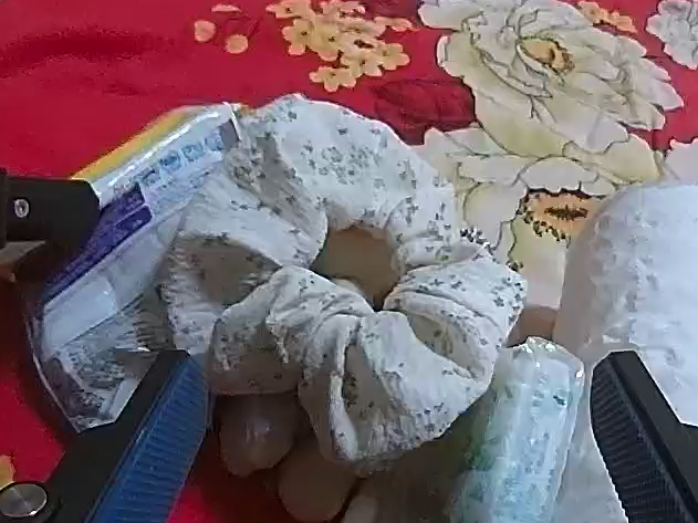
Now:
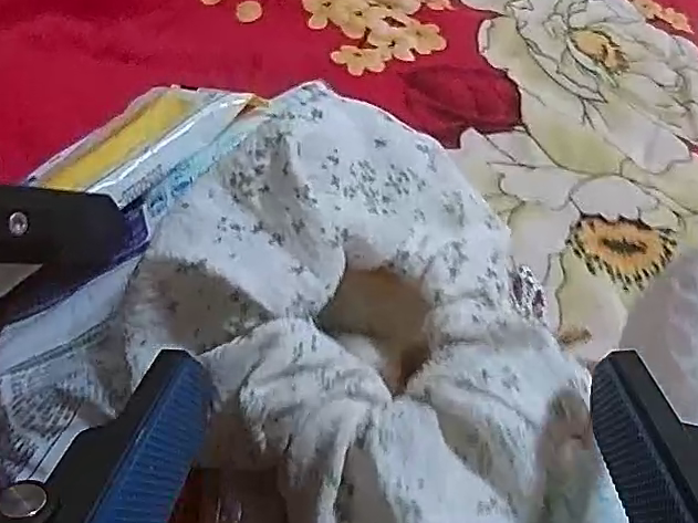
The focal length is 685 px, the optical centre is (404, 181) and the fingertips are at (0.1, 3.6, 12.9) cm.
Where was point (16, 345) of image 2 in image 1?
[68, 319]
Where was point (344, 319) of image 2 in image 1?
[332, 267]
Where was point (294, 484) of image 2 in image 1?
[310, 385]
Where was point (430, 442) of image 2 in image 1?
[405, 337]
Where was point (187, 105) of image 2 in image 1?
[184, 117]
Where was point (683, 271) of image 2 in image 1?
[600, 217]
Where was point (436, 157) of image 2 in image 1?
[388, 138]
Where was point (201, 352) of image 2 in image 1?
[229, 307]
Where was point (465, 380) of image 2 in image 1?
[423, 288]
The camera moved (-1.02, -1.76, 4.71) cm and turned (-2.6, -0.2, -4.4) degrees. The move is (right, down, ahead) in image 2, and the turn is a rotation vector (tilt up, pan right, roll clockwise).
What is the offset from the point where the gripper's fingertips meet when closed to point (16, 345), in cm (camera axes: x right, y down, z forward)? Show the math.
Match in image 1: (68, 319)
Lens distortion: too large to triangulate
Depth by eye ≈ 14.7 cm
Right of the camera ≈ -9.7 cm
Down from the camera ≈ 4.1 cm
From the fingertips = (right, down, depth) - fingertips = (-9.7, 4.1, 14.7) - (0.1, 3.6, 12.9) = (-9.8, 0.5, 1.8) cm
Would the fingertips close on that exact spot? no
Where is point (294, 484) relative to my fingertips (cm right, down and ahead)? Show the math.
Match in image 1: (310, 385)
Lens distortion: too large to triangulate
Depth by eye ≈ 11.0 cm
Right of the camera ≈ -1.9 cm
Down from the camera ≈ 5.3 cm
From the fingertips = (right, down, depth) - fingertips = (-1.9, 5.3, 11.0) - (0.1, 3.6, 12.9) = (-2.0, 1.7, -1.9) cm
Would the fingertips close on that exact spot? maybe
